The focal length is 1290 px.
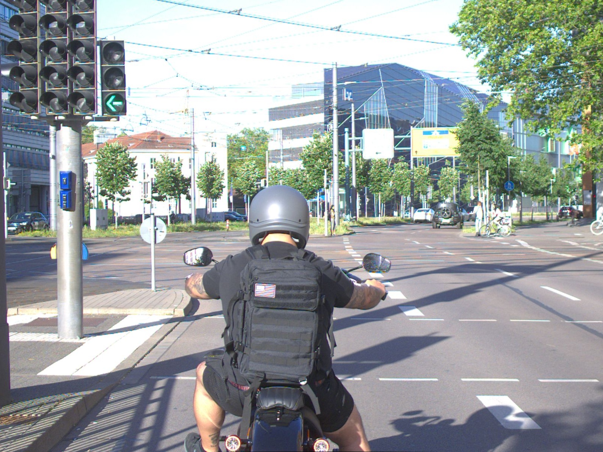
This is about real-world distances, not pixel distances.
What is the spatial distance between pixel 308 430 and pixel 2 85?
15.9 feet

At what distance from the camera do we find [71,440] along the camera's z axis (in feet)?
27.2

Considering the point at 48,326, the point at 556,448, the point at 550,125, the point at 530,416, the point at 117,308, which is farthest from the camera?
the point at 550,125

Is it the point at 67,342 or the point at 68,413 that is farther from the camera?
the point at 67,342

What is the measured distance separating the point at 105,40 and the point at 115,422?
5753 mm

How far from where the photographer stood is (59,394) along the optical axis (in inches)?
386

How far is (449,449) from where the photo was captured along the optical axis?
26.8 feet

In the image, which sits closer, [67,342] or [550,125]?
[67,342]

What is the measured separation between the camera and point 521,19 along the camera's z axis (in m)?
64.9

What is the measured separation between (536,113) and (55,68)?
55.8 meters

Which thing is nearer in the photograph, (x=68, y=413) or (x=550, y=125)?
(x=68, y=413)

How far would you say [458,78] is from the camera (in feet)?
141

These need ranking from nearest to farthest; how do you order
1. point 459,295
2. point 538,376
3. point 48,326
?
point 538,376 → point 48,326 → point 459,295

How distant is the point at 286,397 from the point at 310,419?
0.57 feet

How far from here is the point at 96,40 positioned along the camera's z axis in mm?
13669

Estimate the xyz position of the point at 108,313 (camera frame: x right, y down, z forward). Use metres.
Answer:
(-2.56, 1.15, 17.16)

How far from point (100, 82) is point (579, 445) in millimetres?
7353

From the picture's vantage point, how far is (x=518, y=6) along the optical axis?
64.8 meters

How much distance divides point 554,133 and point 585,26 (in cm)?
883

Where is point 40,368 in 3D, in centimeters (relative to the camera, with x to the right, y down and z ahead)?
(-235, 128, 1166)

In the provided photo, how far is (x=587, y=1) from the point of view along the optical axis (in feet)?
209

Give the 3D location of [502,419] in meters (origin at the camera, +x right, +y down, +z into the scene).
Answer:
(1.44, 1.38, 9.26)

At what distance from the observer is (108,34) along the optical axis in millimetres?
13707
